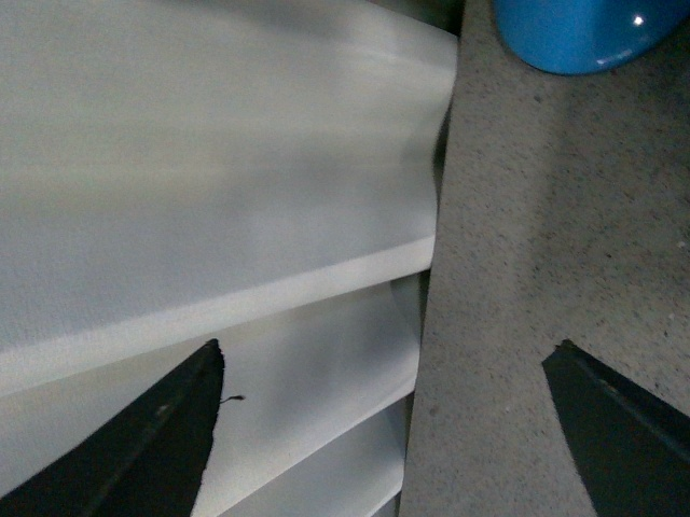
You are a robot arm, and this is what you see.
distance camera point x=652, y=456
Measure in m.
Approximately 0.071m.
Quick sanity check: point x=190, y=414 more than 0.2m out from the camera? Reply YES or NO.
NO.
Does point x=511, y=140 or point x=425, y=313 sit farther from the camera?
Point x=425, y=313.
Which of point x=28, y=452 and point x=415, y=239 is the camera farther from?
Point x=415, y=239.
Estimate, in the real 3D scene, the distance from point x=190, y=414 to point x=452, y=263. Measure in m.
Approximately 0.344m.
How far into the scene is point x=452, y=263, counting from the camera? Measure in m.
Approximately 0.399m.
